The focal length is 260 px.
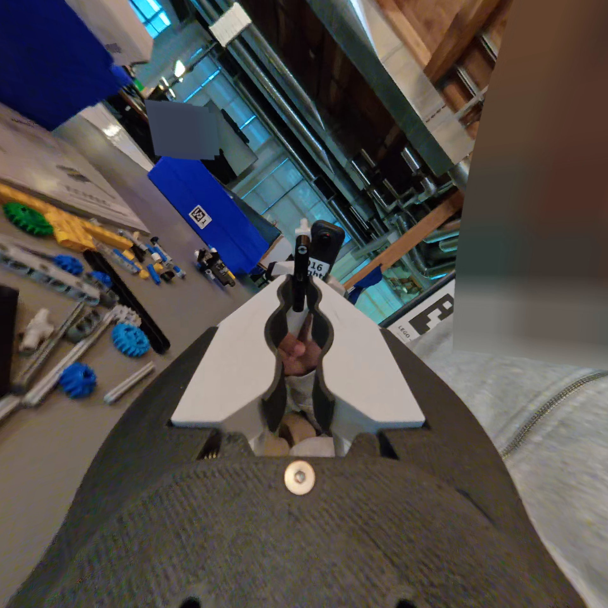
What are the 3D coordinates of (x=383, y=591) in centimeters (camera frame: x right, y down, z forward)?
(1.2, 4.3, 3.8)

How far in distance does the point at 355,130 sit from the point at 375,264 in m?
2.76

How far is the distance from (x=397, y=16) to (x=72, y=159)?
3.92m

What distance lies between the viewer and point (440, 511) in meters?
0.05

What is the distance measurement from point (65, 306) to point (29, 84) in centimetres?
24.0

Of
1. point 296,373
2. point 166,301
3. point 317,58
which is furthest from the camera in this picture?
point 317,58

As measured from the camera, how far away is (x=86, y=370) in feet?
0.36

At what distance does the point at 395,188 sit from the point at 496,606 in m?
4.88

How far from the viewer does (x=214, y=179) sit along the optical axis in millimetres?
512

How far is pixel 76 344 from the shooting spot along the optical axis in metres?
0.12

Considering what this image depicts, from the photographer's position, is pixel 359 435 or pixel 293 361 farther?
pixel 293 361

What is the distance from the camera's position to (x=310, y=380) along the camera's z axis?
328 mm

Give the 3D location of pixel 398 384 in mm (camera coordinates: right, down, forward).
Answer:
(27, 23, 74)

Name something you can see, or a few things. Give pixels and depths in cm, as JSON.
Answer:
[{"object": "grey table", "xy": [184, 296], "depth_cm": 26.6}, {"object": "blue bin", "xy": [210, 210], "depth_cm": 52.4}, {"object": "booklet", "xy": [49, 177], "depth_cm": 19.7}, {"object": "green gear", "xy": [26, 218], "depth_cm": 14.4}]

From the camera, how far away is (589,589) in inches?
5.27

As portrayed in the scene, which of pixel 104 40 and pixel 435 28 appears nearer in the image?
pixel 104 40

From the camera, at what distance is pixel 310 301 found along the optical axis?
0.13 meters

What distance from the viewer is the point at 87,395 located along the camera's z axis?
0.11 metres
